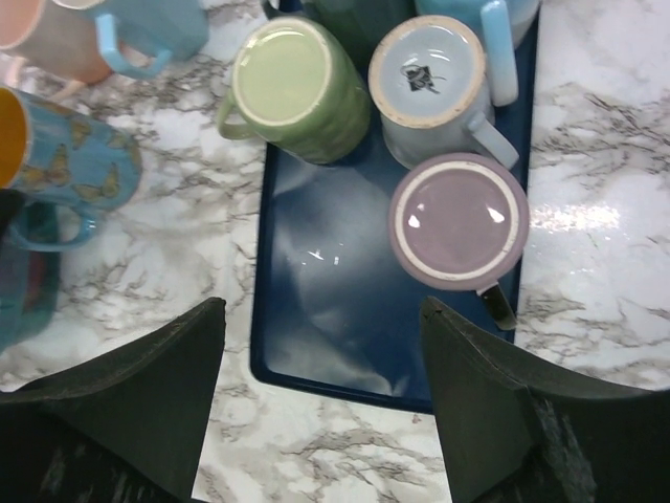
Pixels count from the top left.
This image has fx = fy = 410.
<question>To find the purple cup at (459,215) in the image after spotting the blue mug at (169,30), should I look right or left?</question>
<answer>right</answer>
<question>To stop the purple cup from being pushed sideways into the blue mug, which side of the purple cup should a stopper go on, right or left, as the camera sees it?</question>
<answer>left</answer>
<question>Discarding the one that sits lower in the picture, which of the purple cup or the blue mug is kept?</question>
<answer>the blue mug</answer>
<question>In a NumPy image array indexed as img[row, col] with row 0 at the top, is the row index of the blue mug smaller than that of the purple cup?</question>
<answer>yes</answer>
